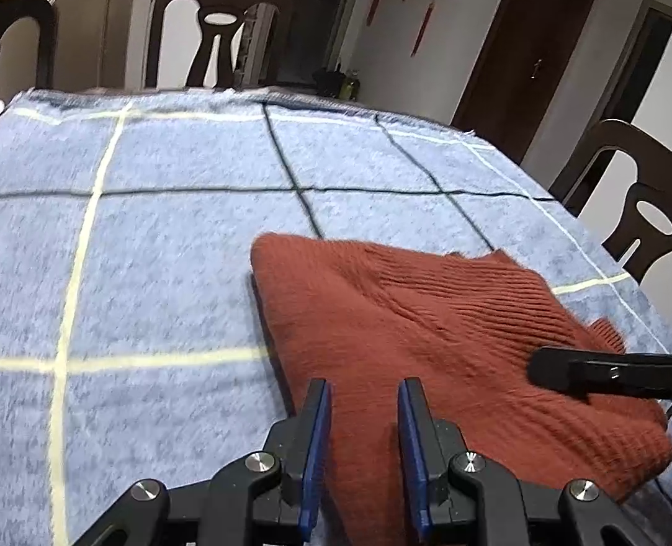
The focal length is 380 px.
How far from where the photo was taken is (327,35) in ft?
10.377

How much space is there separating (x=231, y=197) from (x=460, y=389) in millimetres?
220

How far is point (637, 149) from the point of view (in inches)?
19.04

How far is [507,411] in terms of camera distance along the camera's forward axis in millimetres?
140

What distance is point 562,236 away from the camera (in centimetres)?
39.6

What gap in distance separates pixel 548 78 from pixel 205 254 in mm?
3100

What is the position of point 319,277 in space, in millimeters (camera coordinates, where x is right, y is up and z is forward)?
(-9, -2, 196)

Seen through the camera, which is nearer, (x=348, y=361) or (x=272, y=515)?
(x=272, y=515)

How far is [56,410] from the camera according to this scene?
0.132m

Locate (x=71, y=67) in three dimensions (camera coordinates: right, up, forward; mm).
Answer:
(-719, 554, 734)

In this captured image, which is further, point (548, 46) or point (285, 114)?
point (548, 46)

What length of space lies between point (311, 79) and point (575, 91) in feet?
7.743

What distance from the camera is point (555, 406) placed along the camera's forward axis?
13.7 cm

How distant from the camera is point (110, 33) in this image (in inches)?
28.94

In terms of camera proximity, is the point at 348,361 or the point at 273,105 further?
the point at 273,105

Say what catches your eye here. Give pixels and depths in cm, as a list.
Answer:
- rust-red knitted sweater [429,334]: 17.4 cm
- blue checked tablecloth [150,266]: 21.5 cm

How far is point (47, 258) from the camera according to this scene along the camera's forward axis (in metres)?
0.193

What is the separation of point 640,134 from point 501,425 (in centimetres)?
64.7
